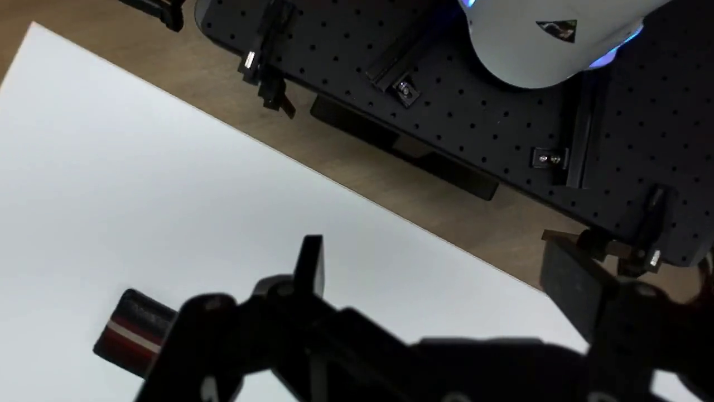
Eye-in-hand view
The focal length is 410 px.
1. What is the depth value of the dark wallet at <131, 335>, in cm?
50.3 cm
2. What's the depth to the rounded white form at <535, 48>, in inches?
14.8 in
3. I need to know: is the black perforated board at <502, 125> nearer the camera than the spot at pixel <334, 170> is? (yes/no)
yes
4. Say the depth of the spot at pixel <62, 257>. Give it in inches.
20.8 in
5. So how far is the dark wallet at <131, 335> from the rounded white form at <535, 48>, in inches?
21.7 in
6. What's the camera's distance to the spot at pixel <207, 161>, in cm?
52.0 cm
